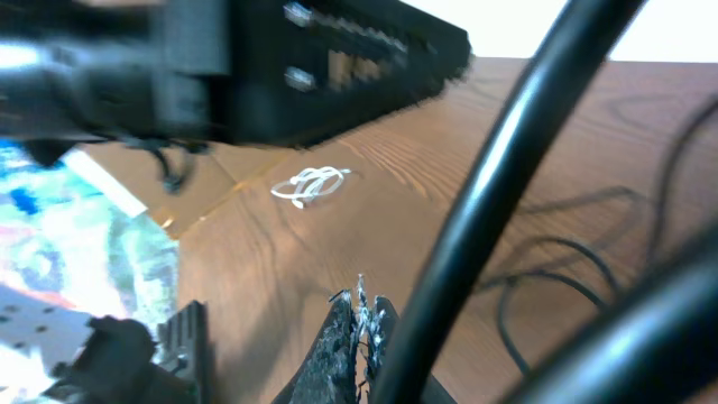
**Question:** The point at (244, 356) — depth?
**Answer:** Around 47.6 cm.

